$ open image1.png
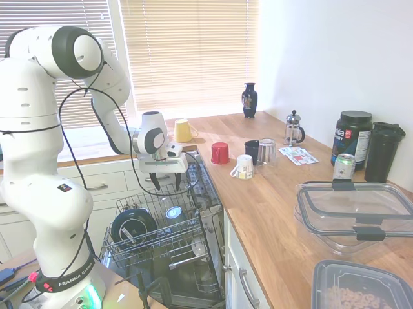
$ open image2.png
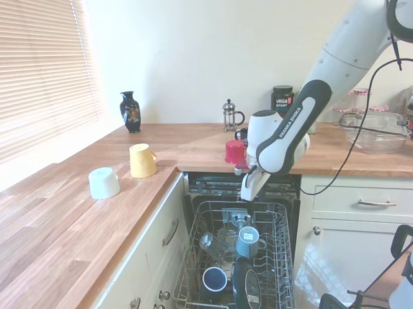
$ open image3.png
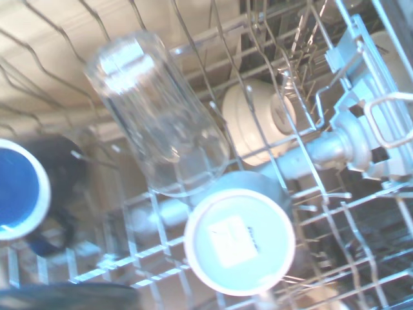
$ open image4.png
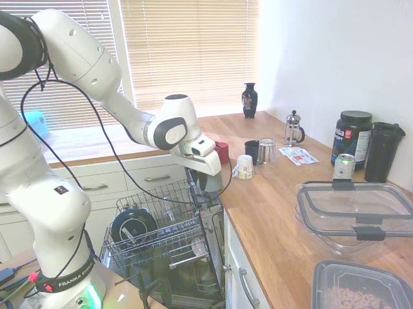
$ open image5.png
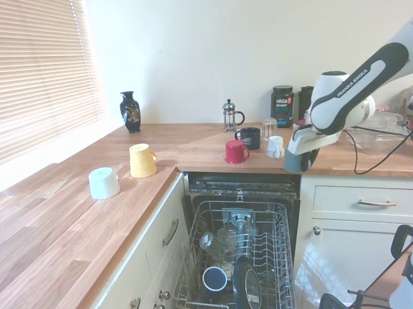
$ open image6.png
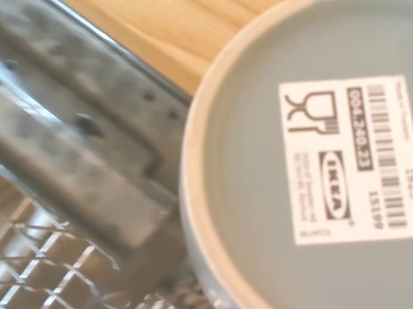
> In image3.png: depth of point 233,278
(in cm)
27 cm
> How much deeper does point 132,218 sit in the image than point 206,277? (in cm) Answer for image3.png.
13 cm
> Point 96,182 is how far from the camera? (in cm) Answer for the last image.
28 cm
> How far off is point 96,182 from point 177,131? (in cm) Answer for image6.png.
6 cm
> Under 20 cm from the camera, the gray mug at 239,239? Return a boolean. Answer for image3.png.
false
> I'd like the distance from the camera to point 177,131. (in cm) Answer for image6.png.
29 cm
